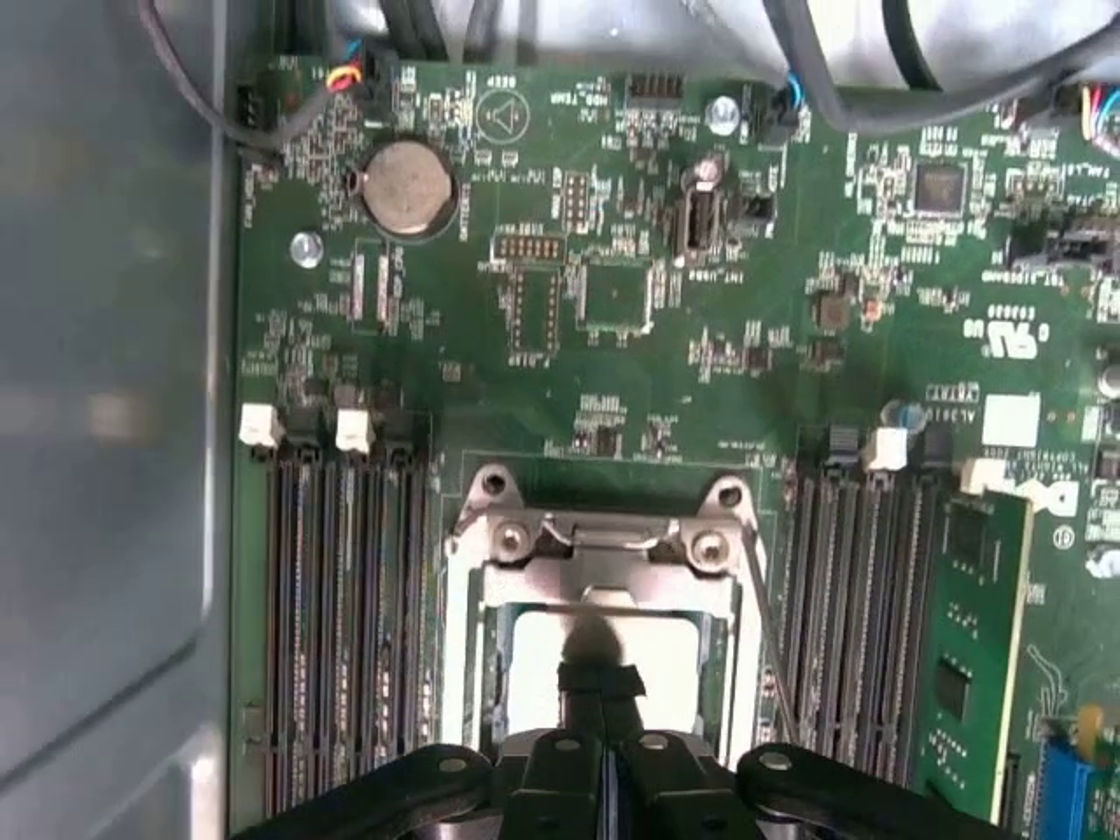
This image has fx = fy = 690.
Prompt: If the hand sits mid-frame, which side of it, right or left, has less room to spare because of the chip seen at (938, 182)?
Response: right

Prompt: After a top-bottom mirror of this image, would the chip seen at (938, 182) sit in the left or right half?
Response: right

